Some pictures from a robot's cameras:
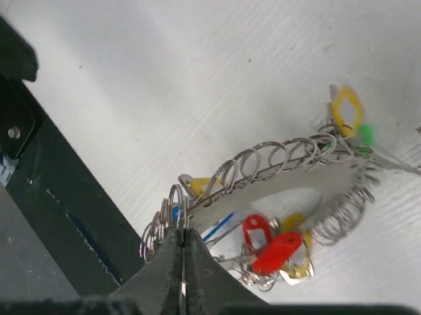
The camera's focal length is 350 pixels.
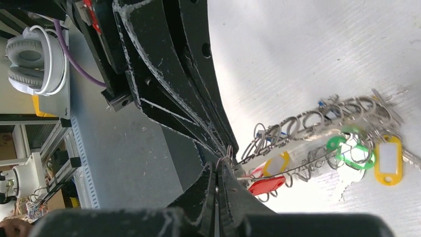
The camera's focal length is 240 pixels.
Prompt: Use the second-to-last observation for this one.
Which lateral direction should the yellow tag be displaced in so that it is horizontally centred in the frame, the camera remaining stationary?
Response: Left.

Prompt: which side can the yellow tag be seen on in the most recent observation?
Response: Right.

